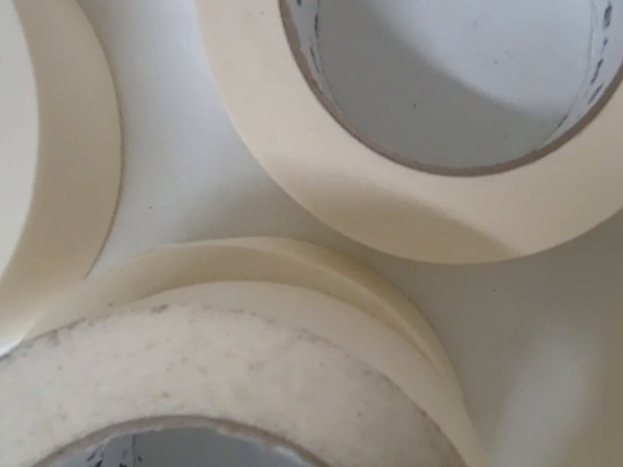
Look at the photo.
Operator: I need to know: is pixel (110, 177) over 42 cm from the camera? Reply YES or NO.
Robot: NO.
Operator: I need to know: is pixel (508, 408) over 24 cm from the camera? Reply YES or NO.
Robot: NO.
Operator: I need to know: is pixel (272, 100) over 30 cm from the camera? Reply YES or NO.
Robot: NO.
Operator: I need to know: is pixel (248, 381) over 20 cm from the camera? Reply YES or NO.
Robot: NO.
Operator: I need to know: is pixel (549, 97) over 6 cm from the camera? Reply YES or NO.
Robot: YES.
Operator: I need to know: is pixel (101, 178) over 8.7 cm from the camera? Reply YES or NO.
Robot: YES.
